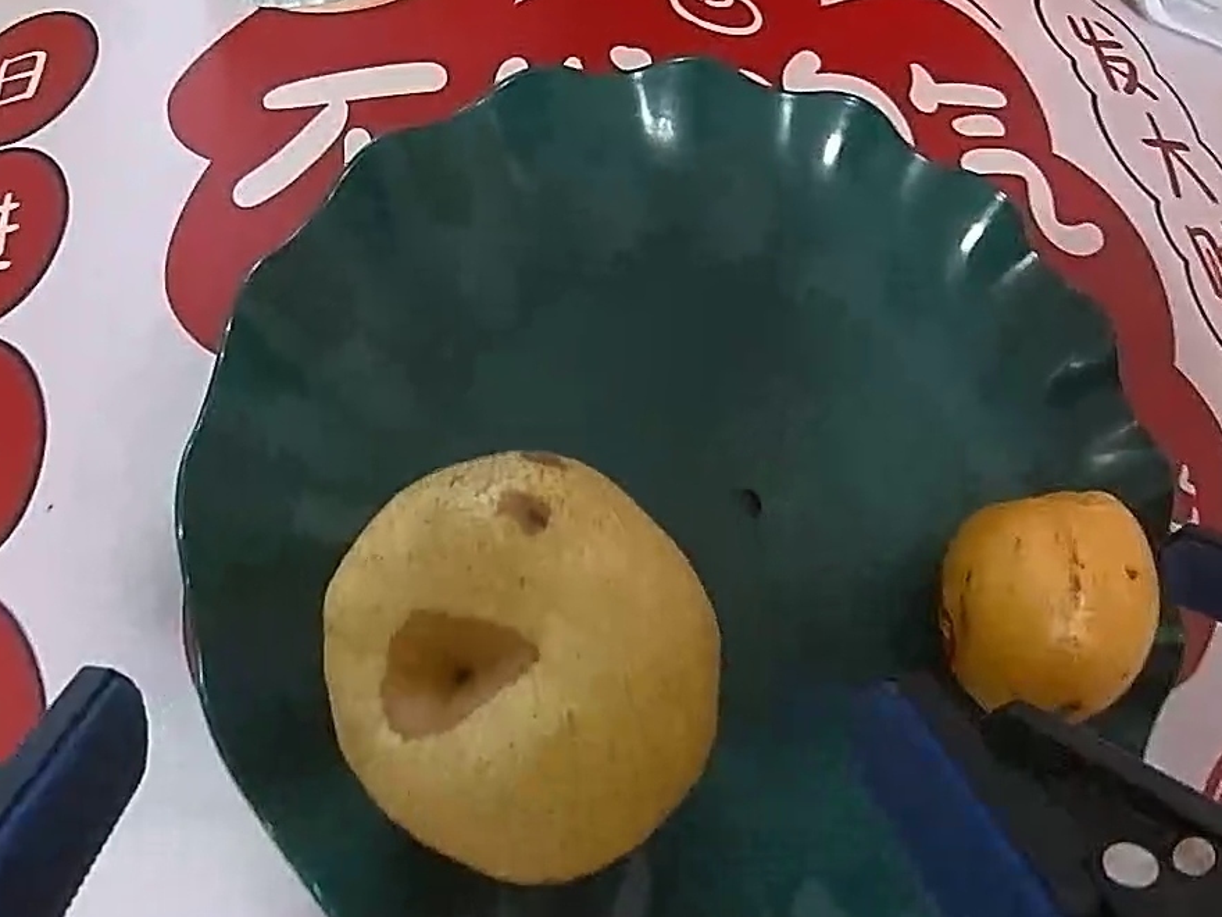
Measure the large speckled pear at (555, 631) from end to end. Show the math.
Actual size ≈ 6.4 cm
Opposite edges: (377, 805), (661, 530)
Size in the image = sqrt((661 - 377)^2 + (805 - 530)^2) = 395 px
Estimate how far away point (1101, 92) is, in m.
0.272
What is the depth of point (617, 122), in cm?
20.5
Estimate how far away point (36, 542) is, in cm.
18.1
